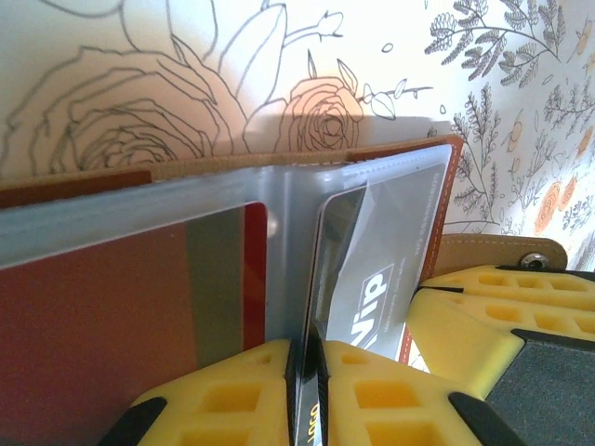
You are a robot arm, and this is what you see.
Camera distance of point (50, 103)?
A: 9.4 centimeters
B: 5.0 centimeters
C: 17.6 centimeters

B

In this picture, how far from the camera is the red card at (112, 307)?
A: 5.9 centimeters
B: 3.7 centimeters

A

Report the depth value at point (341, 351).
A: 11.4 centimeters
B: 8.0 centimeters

B

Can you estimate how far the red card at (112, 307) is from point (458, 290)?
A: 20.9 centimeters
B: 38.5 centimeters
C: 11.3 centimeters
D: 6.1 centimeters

C

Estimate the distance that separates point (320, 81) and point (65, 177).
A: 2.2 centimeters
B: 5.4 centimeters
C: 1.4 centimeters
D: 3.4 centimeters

B

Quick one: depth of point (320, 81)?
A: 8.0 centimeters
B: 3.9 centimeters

A

